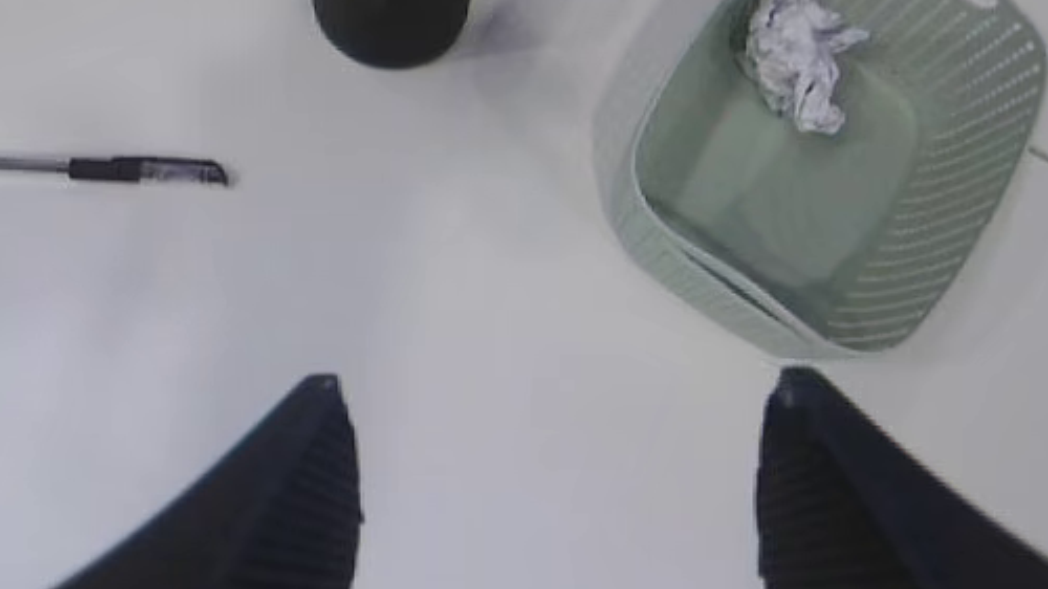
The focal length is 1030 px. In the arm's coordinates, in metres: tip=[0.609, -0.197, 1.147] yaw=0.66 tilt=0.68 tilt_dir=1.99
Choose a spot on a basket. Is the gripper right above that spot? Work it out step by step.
Basket: at (814, 244)
Where the gripper would land: (386, 417)
Gap right in the picture ~ 0.218 m
Gap up in the picture ~ 0.087 m
Picture right, in the arm's axes = (cos(yaw), sin(yaw)) = (cos(0.66), sin(0.66)) = (0.790, 0.613)
Picture up, in the arm's axes = (-sin(yaw), cos(yaw)) = (-0.613, 0.790)
Move = gap right * picture right + gap up * picture up = 0.218 * (0.790, 0.613) + 0.087 * (-0.613, 0.790) = (0.119, 0.202) m
Target = tip + move = (0.609, -0.197) + (0.119, 0.202) = (0.728, 0.005) m
Length of the move = sqrt(0.119**2 + 0.202**2) = 0.234 m
Lined up (within 0.02 m)? 0.234 >= 0.02, so no
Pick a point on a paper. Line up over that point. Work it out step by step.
Paper: at (795, 40)
Where the gripper would land: (386, 417)
Gap right in the picture ~ 0.194 m
Gap up in the picture ~ 0.183 m
Picture right, in the arm's axes = (cos(yaw), sin(yaw)) = (cos(0.66), sin(0.66)) = (0.790, 0.613)
Picture up, in the arm's axes = (-sin(yaw), cos(yaw)) = (-0.613, 0.790)
Move = gap right * picture right + gap up * picture up = 0.194 * (0.790, 0.613) + 0.183 * (-0.613, 0.790) = (0.041, 0.263) m
Target = tip + move = (0.609, -0.197) + (0.041, 0.263) = (0.650, 0.066) m
Length of the move = sqrt(0.041**2 + 0.263**2) = 0.266 m
Lined up before moving (within 0.02 m)? 0.266 >= 0.02, so no
